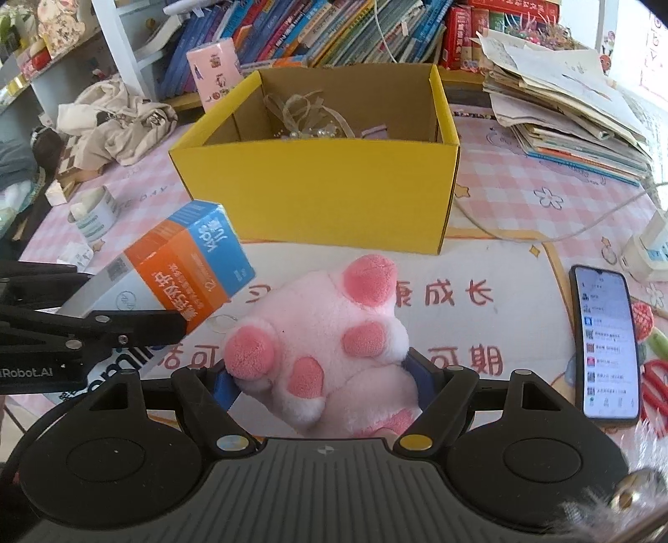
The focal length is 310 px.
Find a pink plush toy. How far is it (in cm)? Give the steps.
Pixel: (329, 330)
Edge pixels: (230, 374), (409, 341)
Span in the image = √((409 − 230)² + (374 − 341)²) = 182 px
Physical span ≈ 6.7 cm
Distance = focal length × physical span ÷ span in the image = 310 × 6.7 ÷ 182 = 11.4 cm
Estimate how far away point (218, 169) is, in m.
0.248
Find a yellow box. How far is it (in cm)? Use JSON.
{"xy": [334, 187], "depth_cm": 24.2}
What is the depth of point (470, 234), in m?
0.291
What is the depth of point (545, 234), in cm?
28.0
